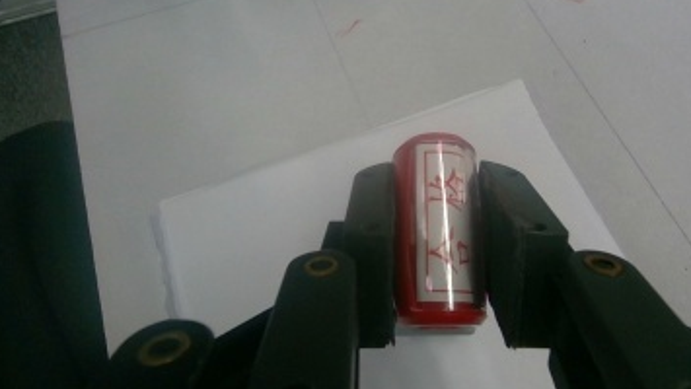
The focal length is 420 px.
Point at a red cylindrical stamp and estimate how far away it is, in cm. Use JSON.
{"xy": [440, 284], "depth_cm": 8.8}
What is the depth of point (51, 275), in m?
0.204
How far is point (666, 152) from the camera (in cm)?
16.7
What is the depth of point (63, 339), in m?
0.194
